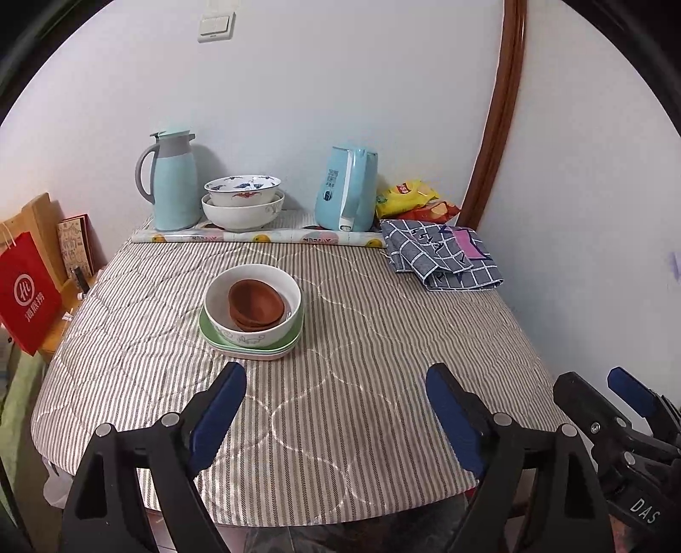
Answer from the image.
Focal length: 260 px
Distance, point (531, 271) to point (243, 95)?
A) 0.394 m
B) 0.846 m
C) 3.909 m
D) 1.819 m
B
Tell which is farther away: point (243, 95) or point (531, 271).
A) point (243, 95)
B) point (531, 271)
B
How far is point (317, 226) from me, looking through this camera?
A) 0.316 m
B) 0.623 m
B
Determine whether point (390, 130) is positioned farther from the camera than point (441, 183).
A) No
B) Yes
A
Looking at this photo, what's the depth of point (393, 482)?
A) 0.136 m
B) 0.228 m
B
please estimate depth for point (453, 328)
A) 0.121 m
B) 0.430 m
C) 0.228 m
B
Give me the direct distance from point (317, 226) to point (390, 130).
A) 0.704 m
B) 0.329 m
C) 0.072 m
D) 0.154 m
B
